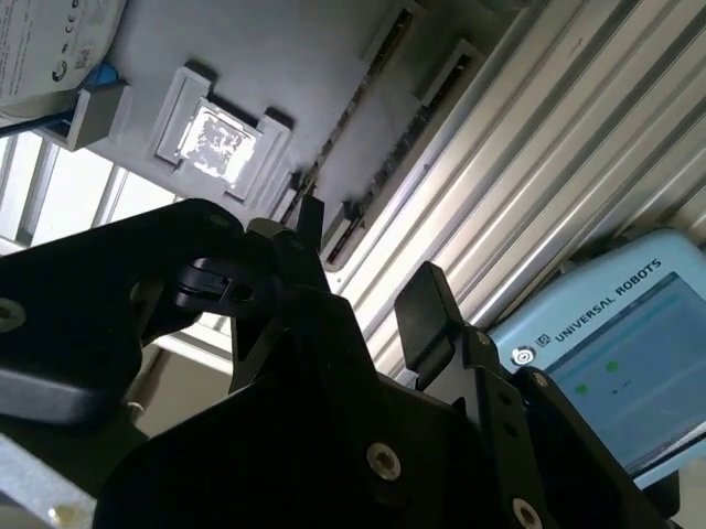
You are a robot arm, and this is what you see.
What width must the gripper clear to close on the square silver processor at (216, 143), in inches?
~1.4 in

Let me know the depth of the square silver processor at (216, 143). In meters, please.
~0.239 m

